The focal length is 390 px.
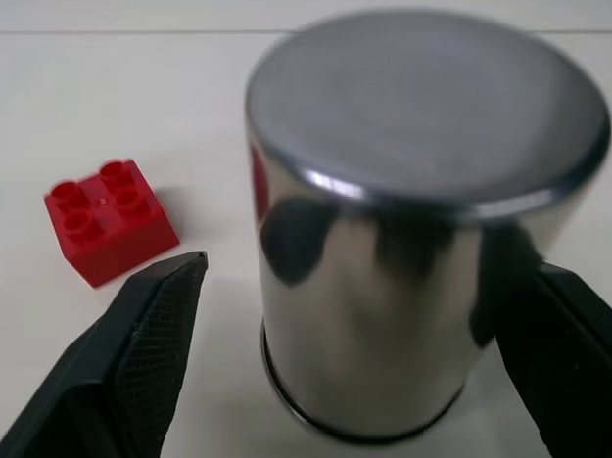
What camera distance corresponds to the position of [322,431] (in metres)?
0.087

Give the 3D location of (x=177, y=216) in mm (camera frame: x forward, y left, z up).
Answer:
(144, 48, 5)

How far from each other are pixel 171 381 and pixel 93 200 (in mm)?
79

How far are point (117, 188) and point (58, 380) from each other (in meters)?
0.084

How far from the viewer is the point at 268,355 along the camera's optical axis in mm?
94

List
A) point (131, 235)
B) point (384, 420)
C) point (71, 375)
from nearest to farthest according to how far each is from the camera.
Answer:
point (71, 375)
point (384, 420)
point (131, 235)

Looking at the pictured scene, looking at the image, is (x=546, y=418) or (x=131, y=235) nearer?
(x=546, y=418)

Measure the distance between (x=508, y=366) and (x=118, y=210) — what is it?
0.114m

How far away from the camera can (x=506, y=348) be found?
79 mm

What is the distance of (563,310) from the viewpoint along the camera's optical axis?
6.6 cm

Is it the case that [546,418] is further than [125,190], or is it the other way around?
[125,190]

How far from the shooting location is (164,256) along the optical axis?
0.450ft

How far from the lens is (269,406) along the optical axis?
0.087m

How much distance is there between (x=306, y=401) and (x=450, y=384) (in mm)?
31

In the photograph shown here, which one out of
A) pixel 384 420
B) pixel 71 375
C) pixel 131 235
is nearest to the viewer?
pixel 71 375

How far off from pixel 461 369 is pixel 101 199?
117 millimetres

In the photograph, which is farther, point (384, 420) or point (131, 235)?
point (131, 235)

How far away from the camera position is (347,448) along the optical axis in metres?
0.086

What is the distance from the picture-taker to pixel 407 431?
3.47 inches

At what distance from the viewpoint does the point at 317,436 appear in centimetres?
8.6

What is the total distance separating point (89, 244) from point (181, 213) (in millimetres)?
35

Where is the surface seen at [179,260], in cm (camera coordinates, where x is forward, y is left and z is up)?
(8.7, 2.8, -0.7)

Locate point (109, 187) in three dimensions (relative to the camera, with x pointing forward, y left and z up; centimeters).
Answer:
(12.7, 6.5, 1.4)
